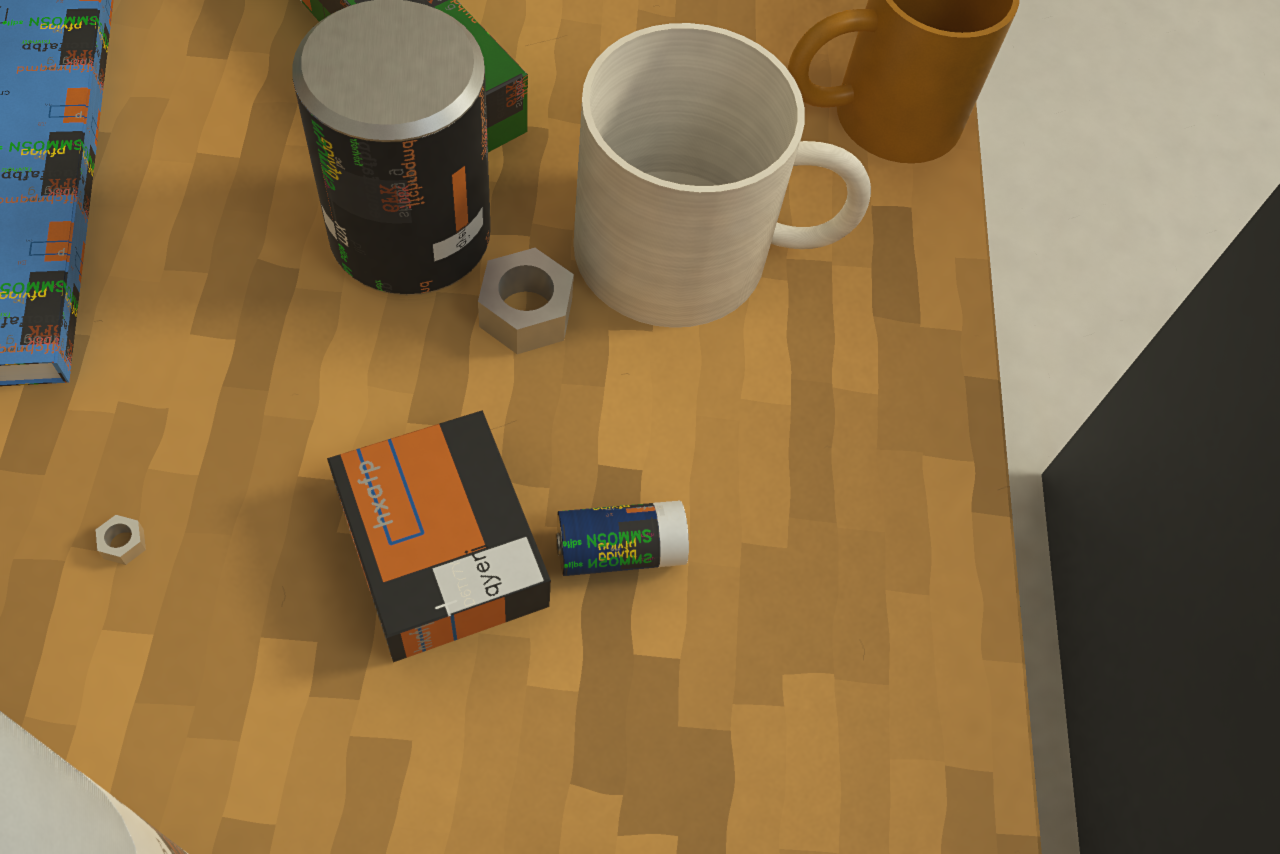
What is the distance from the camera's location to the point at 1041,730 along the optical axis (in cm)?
117.4

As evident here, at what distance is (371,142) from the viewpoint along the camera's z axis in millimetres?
468

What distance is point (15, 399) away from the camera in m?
0.520

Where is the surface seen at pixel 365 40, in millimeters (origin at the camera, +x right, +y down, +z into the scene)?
(-107, -151, 485)

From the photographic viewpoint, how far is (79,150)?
1.848 ft

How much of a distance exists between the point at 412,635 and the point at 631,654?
86mm

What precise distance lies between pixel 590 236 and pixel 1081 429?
81.6 cm

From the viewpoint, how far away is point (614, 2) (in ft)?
2.168

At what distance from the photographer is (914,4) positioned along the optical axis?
0.614 metres

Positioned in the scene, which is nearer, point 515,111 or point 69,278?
point 69,278

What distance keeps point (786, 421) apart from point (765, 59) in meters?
0.154

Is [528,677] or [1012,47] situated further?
[1012,47]

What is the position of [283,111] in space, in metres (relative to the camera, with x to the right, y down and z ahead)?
(-0.174, -0.154, 0.606)

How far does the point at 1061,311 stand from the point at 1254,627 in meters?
0.607

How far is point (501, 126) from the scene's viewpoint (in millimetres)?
595

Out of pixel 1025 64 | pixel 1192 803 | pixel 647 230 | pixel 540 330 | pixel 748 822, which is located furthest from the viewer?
pixel 1025 64

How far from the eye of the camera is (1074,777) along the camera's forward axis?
1149mm
